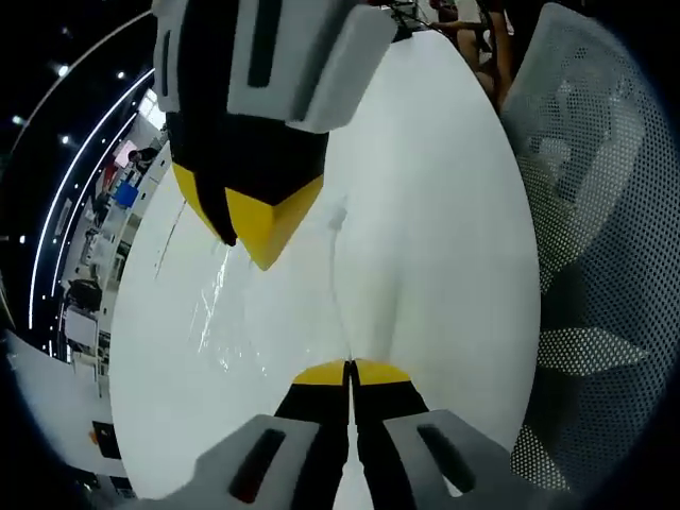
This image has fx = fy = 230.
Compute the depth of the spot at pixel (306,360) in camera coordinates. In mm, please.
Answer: 171mm.
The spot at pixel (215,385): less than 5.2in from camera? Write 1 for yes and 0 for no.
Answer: 0
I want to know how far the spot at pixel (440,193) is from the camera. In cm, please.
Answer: 17.6cm.
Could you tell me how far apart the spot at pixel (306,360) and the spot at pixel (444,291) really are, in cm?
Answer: 12.1cm.
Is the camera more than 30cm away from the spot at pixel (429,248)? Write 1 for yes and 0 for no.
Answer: 0
